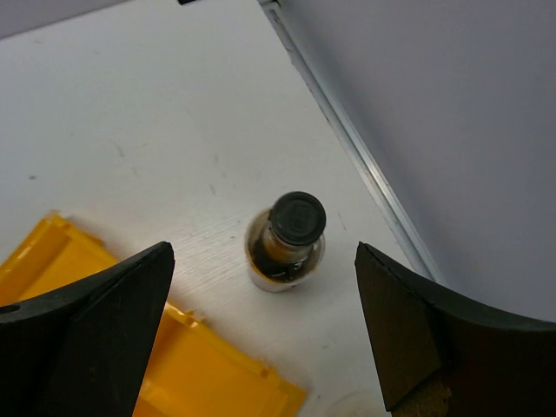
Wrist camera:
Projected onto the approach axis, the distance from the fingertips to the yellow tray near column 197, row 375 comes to 17 millimetres.
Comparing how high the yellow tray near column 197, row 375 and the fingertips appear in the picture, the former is lower.
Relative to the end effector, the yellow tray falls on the left.
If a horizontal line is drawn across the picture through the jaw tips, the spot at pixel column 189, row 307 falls below it.
